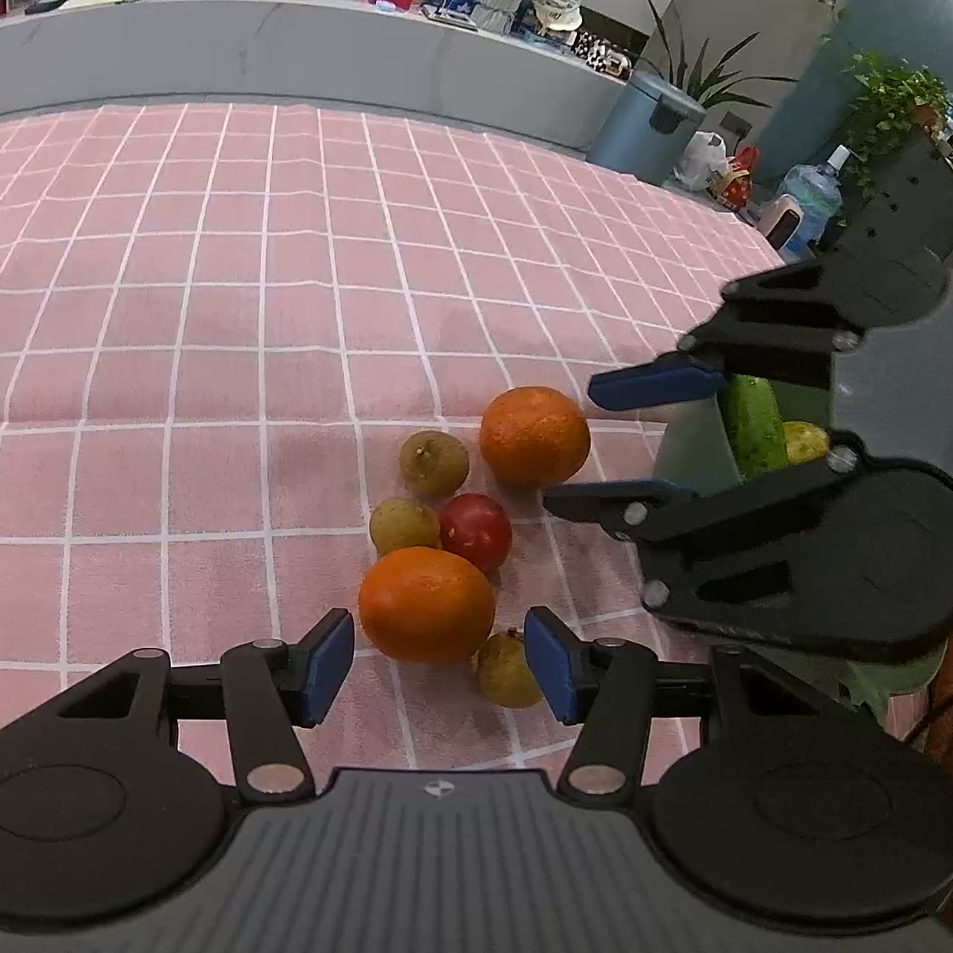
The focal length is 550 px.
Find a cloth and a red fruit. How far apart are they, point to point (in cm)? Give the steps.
Cloth: at (148, 352), depth ≈ 21.5 cm
Red fruit: at (473, 524), depth ≈ 19.8 cm
Difference across the image ≈ 16.1 cm
Depth difference = 21.5 - 19.8 = 1.7 cm
Total distance = √(difference across the image² + depth difference²) = √(16.1² + 1.7²) = 16.2 cm
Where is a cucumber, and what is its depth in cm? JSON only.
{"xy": [751, 415], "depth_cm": 22.5}
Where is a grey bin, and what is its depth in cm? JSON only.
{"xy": [649, 127], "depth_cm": 119.3}
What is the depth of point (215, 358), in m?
0.225
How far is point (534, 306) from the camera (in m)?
0.310
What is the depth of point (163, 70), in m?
1.030
